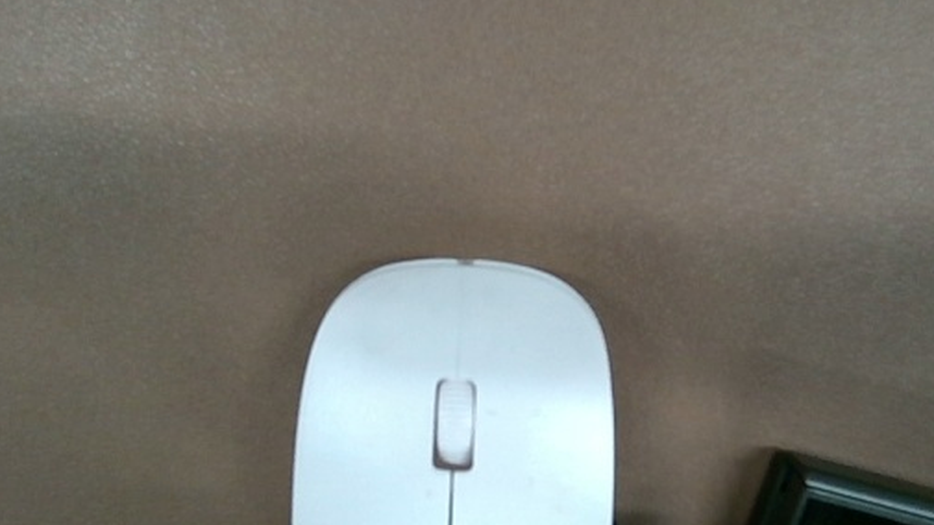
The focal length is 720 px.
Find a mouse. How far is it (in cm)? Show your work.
Location: (452, 514)
Edges: (293, 502), (613, 502)
Size in the image = 613 - 293 = 320 px
Actual size ~ 5.3 cm
Distance from the camera = focal length * actual size / size in the image = 720 * 5.3 / 320 = 11.9 cm
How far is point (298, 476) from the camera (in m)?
0.118
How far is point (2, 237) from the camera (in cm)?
13.8
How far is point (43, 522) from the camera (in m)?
0.148
